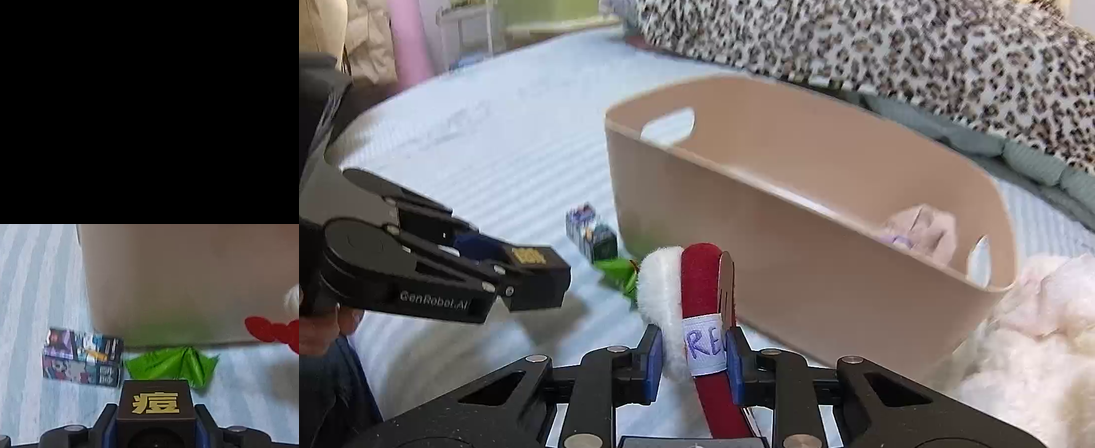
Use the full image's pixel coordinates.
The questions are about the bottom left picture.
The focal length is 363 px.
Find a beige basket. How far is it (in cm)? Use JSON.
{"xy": [205, 283], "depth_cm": 21.4}
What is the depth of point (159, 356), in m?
0.243
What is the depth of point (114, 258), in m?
0.201
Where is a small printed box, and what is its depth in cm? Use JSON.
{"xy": [81, 361], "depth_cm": 21.9}
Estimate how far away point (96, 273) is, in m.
0.216
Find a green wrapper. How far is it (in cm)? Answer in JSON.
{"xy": [173, 367], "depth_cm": 23.5}
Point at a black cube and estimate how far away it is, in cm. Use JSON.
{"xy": [155, 427], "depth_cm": 12.5}
